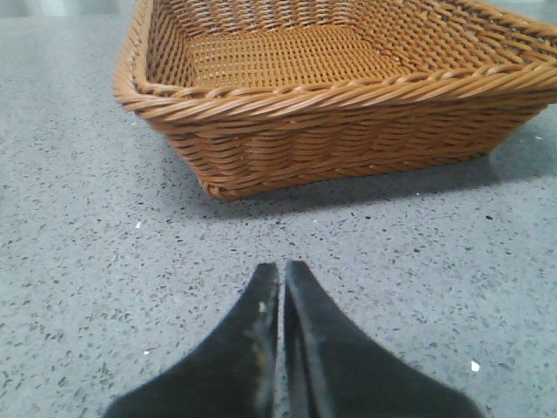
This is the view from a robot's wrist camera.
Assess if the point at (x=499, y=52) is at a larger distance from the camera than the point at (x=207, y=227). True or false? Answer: true
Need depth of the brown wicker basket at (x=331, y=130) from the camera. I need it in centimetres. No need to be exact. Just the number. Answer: 19
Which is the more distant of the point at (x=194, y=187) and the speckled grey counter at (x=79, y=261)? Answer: point at (x=194, y=187)
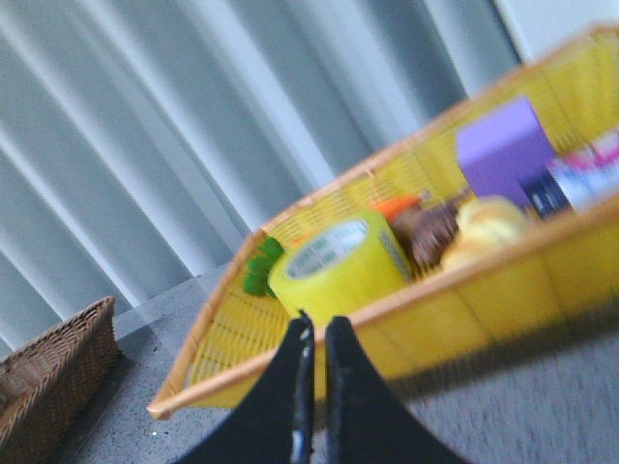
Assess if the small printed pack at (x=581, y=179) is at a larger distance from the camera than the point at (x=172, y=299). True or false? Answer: false
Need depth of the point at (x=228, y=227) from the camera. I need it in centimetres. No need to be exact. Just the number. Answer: 78
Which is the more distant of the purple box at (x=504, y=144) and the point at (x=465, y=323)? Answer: purple box at (x=504, y=144)
